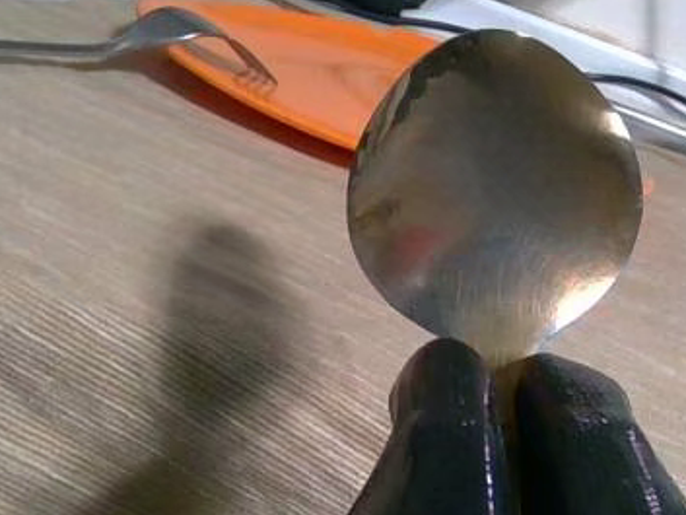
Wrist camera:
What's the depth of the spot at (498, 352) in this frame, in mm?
109mm

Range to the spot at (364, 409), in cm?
16.7cm

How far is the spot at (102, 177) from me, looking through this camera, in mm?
231mm

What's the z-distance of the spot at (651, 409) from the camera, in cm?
19.6cm

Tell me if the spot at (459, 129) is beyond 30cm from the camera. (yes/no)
No

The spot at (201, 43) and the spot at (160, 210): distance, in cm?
13.6cm

